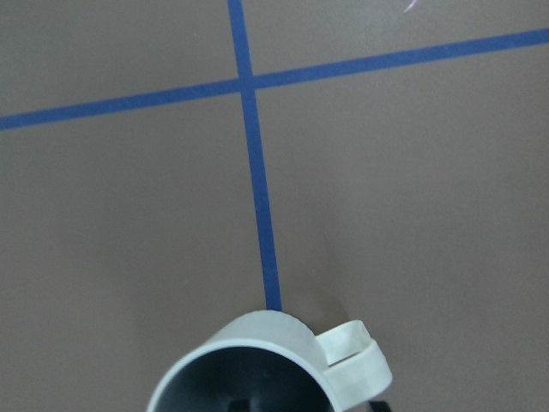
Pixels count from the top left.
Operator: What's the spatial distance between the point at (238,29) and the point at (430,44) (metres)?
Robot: Roughly 0.13 metres.
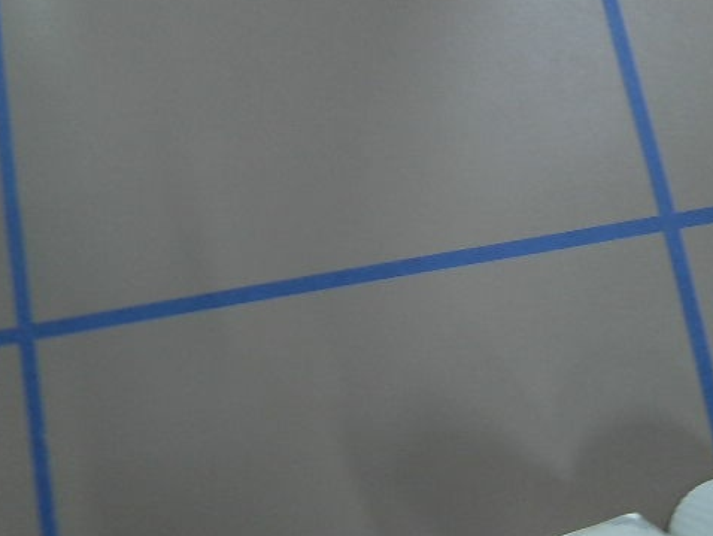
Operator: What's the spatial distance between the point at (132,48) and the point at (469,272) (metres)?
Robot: Roughly 0.26 metres.
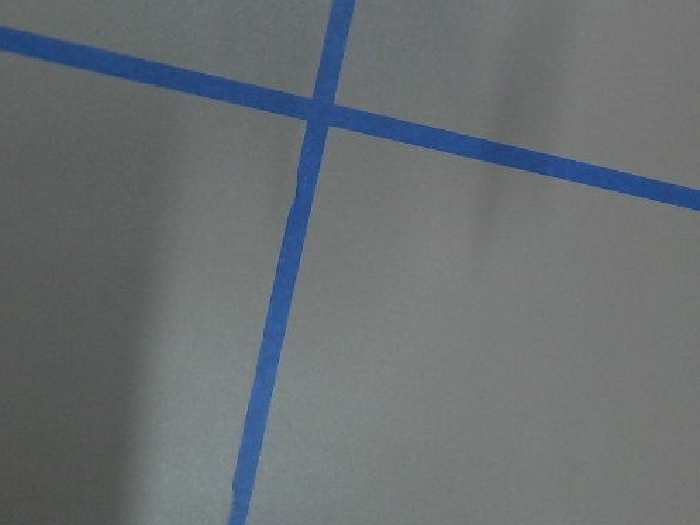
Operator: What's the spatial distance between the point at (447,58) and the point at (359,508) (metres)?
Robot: Roughly 0.22 metres.
